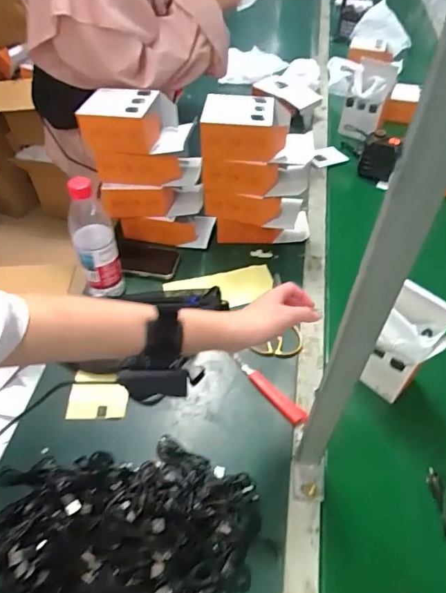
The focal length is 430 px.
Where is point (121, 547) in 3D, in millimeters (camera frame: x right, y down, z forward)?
(-114, 282, 463)

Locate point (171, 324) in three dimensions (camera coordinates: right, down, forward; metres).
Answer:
(-0.048, 0.028, 0.400)

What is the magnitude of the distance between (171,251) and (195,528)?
51.9 centimetres

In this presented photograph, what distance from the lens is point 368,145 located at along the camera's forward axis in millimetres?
1010

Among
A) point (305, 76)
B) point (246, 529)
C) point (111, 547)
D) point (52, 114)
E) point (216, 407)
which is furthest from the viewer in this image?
point (305, 76)

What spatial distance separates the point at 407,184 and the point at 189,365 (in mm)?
483

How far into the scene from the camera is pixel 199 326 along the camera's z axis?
41.5cm

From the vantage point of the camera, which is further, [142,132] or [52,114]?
[52,114]

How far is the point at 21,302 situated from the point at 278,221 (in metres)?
0.55

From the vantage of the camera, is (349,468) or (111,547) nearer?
(111,547)

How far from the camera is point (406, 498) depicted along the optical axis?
692mm

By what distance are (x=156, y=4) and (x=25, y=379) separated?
75.4 cm

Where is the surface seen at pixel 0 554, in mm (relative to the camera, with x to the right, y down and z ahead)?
(-262, 306, 488)

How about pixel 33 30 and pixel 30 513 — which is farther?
pixel 33 30

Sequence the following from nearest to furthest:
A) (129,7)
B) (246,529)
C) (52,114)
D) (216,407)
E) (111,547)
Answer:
(111,547) → (246,529) → (216,407) → (129,7) → (52,114)

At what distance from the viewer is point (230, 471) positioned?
559 mm

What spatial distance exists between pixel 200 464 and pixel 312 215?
580 millimetres

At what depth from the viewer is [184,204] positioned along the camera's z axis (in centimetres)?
84.5

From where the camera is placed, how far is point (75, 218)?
67.6 centimetres

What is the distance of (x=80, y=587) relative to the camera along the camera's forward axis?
440 mm

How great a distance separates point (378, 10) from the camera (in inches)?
61.99

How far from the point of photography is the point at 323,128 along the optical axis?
120.3 cm

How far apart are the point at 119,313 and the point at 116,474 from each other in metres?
0.26
